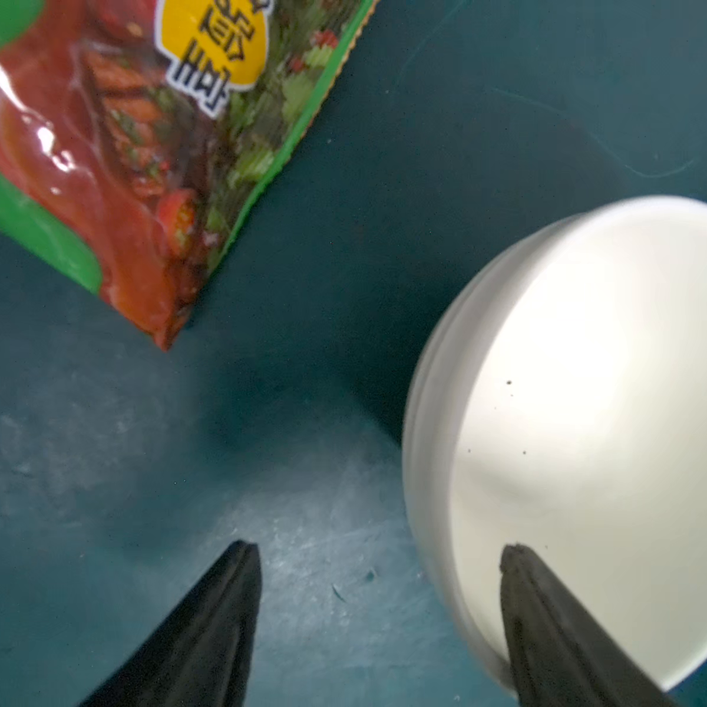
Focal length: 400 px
<question>Do you know how far the fingertips are from the sauce packet near (66, 154)?
(A) 10.6cm (B) 22.3cm</question>
<answer>A</answer>
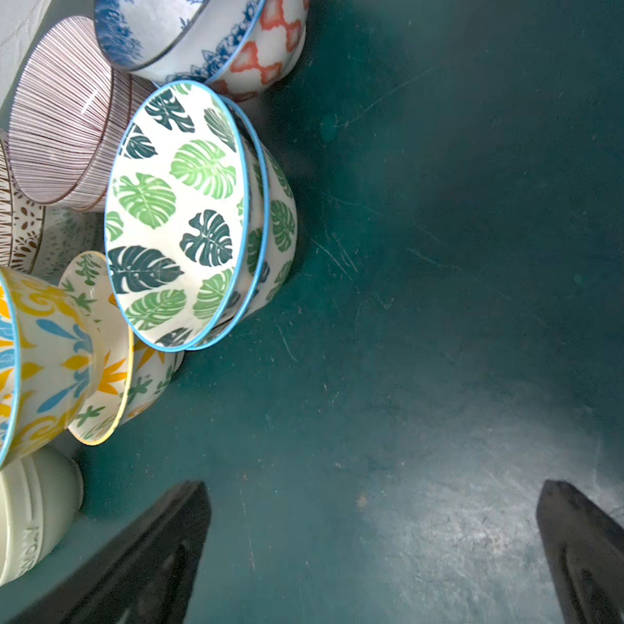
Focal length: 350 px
<question>Do you know how far the fingertips are from the leaf bowl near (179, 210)?
(A) 21.2cm (B) 9.9cm</question>
<answer>A</answer>
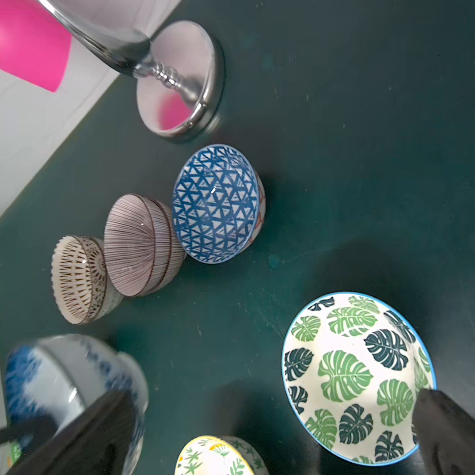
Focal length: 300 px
<question>Do you know how far the fingertips are from the leaf bowl near (352, 375)?
(A) 12.0cm (B) 37.6cm (C) 21.2cm</question>
<answer>C</answer>
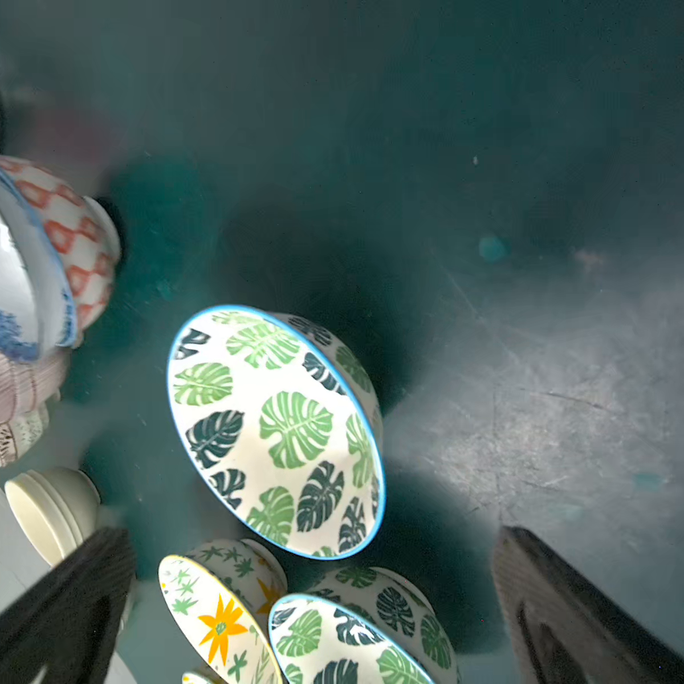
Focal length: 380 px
<question>Do you know how far the fingertips are from the red-diamond bowl near (84, 249)?
(A) 22.0cm (B) 14.7cm (C) 32.9cm</question>
<answer>A</answer>
